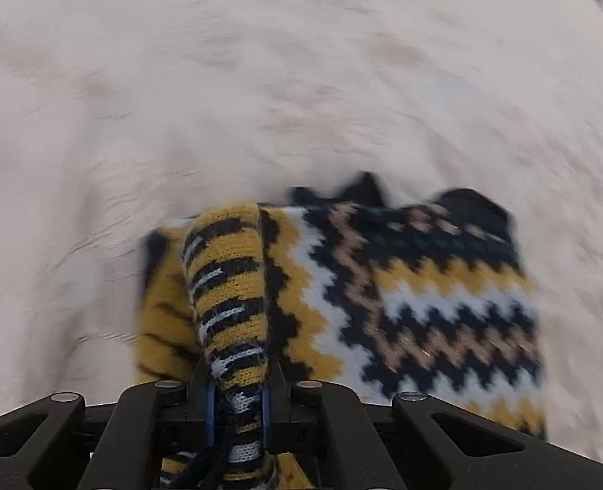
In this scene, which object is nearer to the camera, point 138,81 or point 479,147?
point 138,81

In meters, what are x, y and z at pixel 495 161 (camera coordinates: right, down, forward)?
(0.168, -0.072, 0.374)

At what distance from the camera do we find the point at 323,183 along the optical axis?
263mm

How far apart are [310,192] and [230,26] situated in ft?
0.394

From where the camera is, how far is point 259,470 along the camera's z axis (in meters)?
0.119

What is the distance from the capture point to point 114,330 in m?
0.179

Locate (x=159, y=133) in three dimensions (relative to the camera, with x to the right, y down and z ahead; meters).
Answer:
(-0.069, -0.056, 0.219)

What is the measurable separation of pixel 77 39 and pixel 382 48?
234 millimetres

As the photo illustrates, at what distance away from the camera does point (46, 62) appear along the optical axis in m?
0.196

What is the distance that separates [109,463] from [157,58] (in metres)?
0.222

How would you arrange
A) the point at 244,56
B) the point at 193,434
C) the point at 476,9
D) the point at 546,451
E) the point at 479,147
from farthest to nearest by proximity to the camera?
1. the point at 476,9
2. the point at 479,147
3. the point at 244,56
4. the point at 193,434
5. the point at 546,451

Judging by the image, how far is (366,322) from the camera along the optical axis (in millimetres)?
201

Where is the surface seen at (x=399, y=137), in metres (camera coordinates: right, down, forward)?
(0.070, -0.075, 0.318)

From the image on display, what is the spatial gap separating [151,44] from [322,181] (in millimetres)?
124

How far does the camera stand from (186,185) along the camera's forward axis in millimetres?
217

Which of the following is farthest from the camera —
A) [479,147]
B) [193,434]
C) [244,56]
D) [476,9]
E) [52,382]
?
[476,9]

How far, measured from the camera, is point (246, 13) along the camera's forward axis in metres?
0.282

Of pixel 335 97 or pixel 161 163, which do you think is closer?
pixel 161 163

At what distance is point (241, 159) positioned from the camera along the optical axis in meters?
0.240

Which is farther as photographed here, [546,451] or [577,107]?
[577,107]

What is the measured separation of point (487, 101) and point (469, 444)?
398 millimetres

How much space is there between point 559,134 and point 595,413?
308 millimetres

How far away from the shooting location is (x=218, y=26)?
0.264 meters
